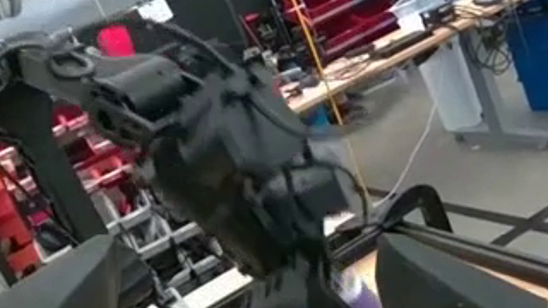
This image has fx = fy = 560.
- Seen from the camera, which is farther off, point x=7, y=125 or point x=148, y=236?
= point x=148, y=236
- Ranking point x=461, y=296 and point x=466, y=216 by distance from the camera, which comes out farther?
= point x=466, y=216
- What is the depth separation between point x=64, y=183 and point x=369, y=89, the farther of the two, in centimetres? Digits only.
= 499.3
- What's the camera's distance to point x=291, y=130, in centimetres? Digits only.
= 38.6
